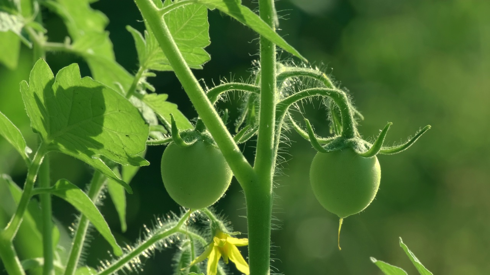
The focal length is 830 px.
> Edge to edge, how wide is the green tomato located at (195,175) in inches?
Roughly 0.6 inches.
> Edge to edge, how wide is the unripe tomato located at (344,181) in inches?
Roughly 0.6 inches.
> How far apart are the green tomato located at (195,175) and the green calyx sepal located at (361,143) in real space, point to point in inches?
Roughly 1.6 inches.
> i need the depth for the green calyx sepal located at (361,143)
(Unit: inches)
Roughly 7.6 inches.
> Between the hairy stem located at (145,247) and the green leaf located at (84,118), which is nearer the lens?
The green leaf.
